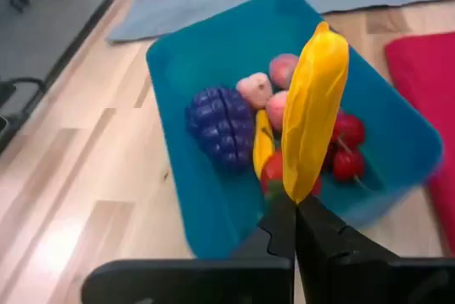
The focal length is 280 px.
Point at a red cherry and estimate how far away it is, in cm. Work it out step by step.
Pixel: (348, 161)
Edge pixels: (333, 165), (363, 165)
Size in pixels = 363 - 333 = 30 px
Real size ≈ 2.1 cm
Depth = focal length · real size / size in pixels = 280 · 2.1 / 30 = 19.6 cm
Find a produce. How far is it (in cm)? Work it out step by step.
Pixel: (219, 115)
Edge pixels: (219, 87), (219, 165)
Size in pixels = 165 - 87 = 78 px
Real size ≈ 5.5 cm
Depth = focal length · real size / size in pixels = 280 · 5.5 / 78 = 19.7 cm
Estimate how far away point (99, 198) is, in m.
0.226
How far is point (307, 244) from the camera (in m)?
0.079
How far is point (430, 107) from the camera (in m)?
0.204
